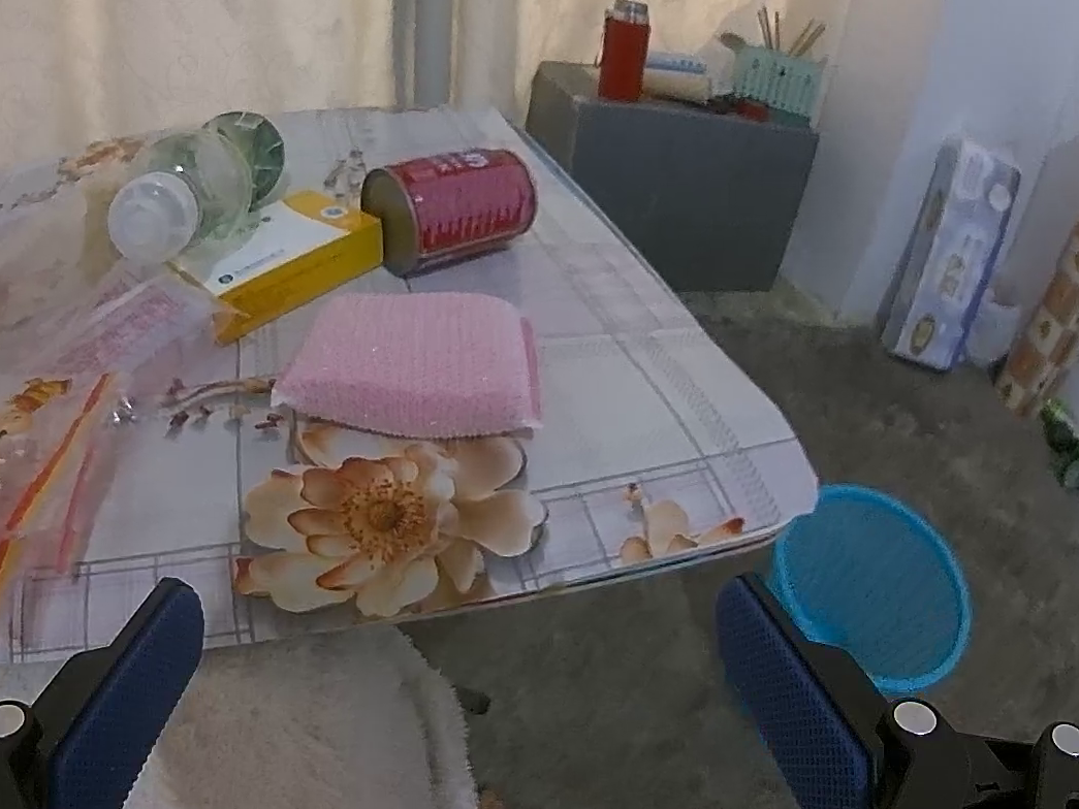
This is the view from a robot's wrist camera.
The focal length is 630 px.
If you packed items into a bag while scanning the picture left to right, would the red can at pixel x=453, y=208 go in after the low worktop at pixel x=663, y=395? No.
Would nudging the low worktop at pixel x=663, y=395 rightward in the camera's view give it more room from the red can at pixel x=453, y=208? Yes.
